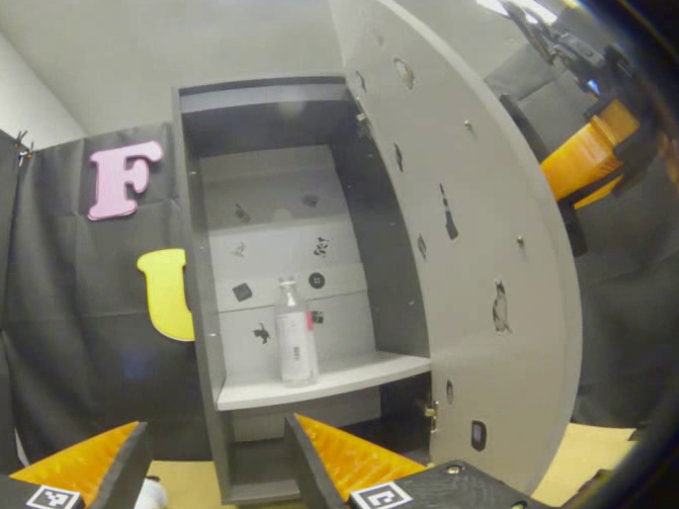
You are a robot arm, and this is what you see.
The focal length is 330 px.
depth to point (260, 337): 29.0 inches
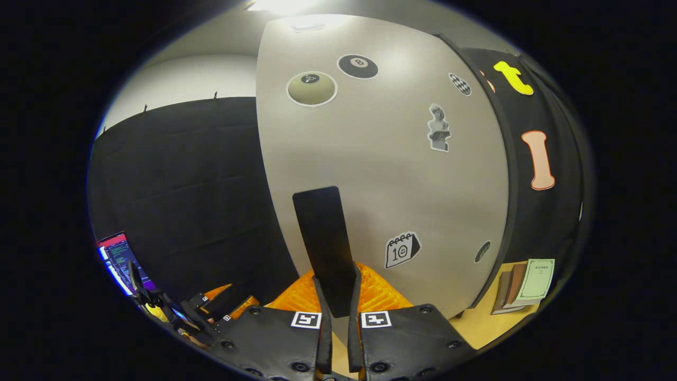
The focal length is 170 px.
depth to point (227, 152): 15.1 inches
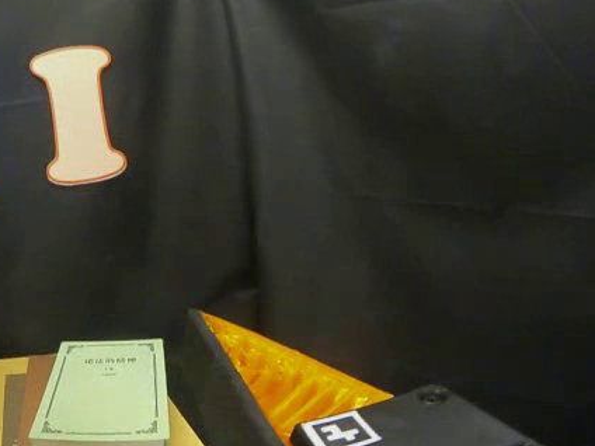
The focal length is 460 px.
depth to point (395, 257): 30.9 inches
